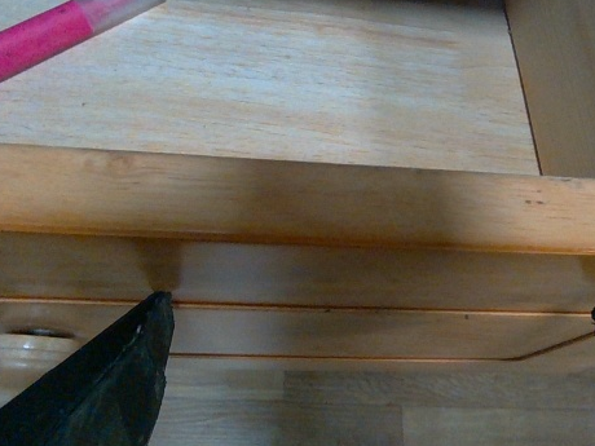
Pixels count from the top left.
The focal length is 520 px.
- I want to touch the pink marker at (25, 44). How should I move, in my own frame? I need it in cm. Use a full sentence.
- To touch the pink marker at (25, 44), the robot must shift its gripper 12.9 cm to the left, 1.8 cm up and 12.3 cm forward.
